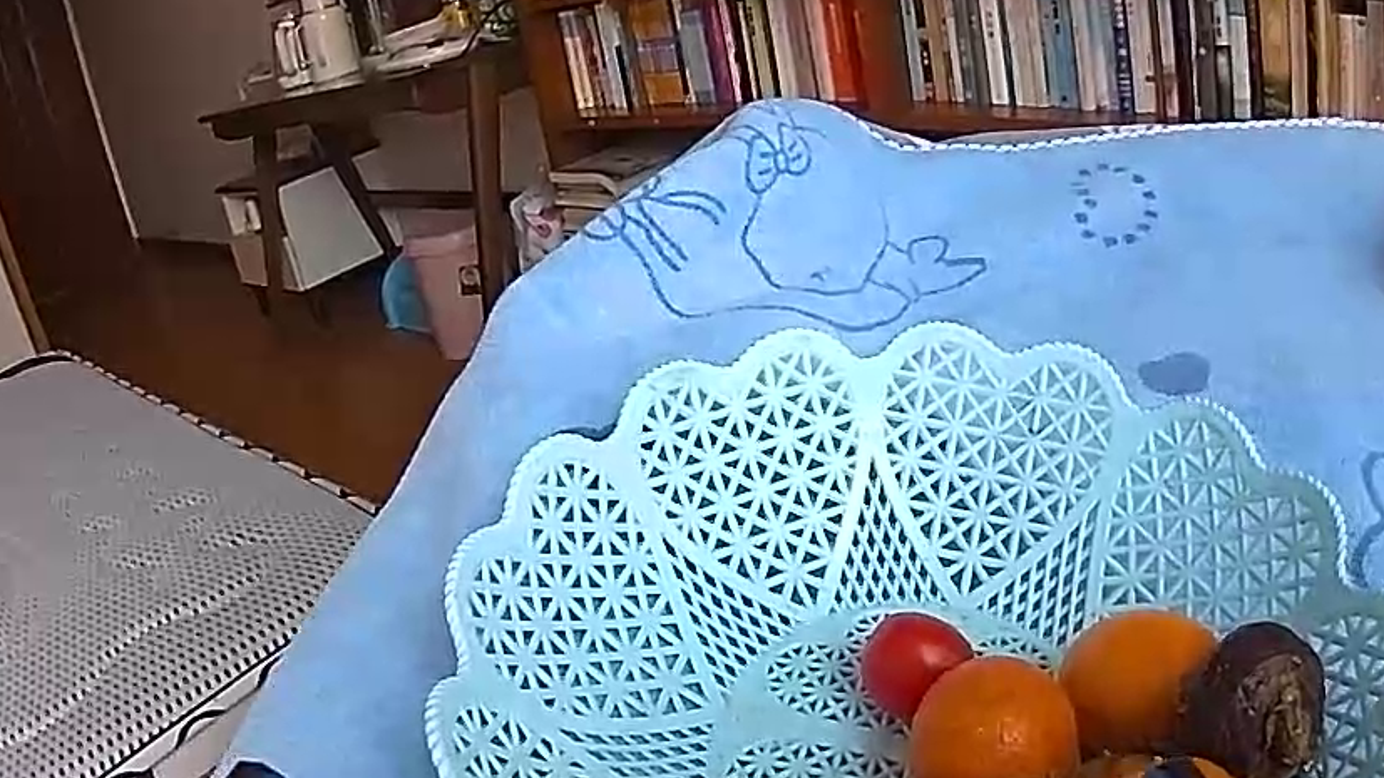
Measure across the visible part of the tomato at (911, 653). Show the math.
Actual span: about 2.5 cm
Edge pixels: (868, 698), (942, 622)
Span in pixels = sqrt((942 - 868)^2 + (698 - 622)^2) = 106 px
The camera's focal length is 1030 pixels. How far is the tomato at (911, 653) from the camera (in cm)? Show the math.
Distance from the camera = focal length * actual span / span in pixels = 1030 * 2.5 / 106 = 24.3 cm
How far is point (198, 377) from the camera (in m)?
2.820
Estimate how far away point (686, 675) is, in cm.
25.7
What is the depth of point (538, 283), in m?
0.384
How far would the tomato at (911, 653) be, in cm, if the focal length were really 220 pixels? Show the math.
Distance from the camera = focal length * actual span / span in pixels = 220 * 2.5 / 106 = 5.2 cm
